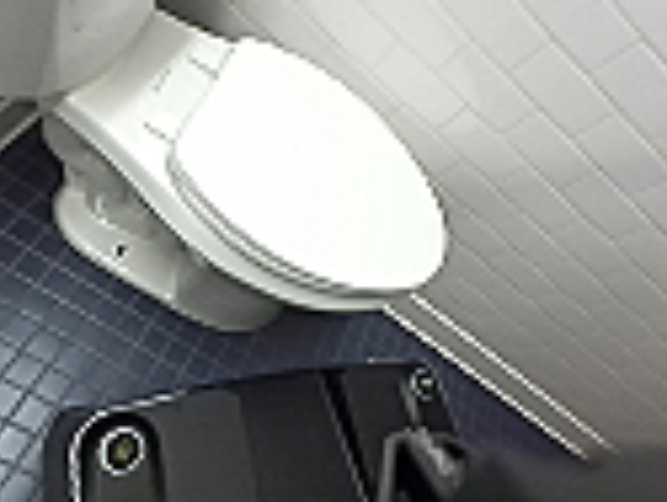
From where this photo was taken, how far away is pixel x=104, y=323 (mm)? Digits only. 905
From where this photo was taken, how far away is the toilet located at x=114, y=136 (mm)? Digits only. 582
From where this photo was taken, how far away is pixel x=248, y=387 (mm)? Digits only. 773
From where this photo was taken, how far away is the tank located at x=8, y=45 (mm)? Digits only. 464
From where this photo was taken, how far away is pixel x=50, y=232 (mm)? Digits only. 922
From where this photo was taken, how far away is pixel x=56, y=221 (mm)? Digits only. 936
